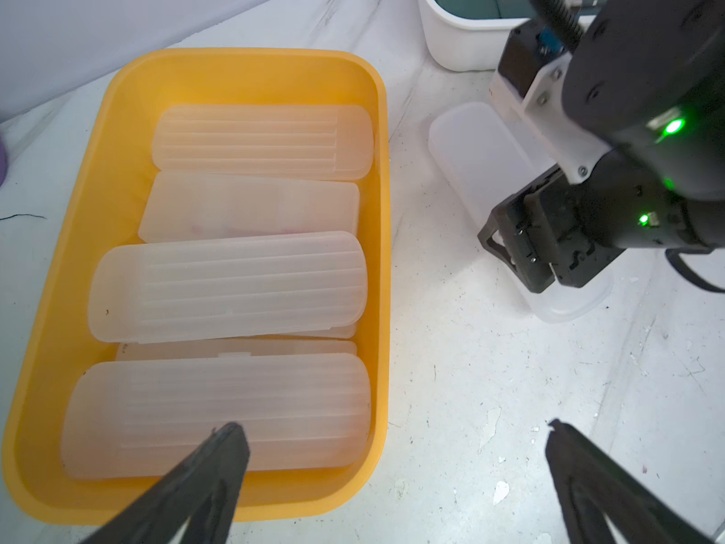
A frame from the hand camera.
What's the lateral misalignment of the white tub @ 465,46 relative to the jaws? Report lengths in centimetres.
6.9 cm right

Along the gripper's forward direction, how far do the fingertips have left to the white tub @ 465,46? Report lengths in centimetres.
approximately 33.8 cm

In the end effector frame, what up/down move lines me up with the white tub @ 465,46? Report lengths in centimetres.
14.0 cm up

